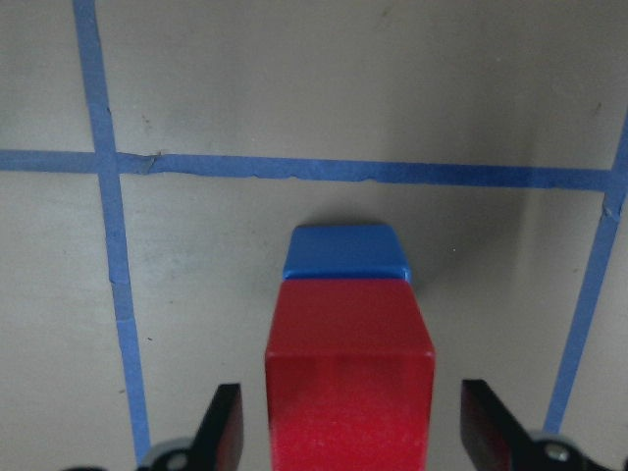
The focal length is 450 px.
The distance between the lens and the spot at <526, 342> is 0.24m.
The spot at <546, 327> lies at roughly 0.24m from the camera.
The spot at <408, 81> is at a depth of 0.20m.
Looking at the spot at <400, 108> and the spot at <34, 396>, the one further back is the spot at <34, 396>.
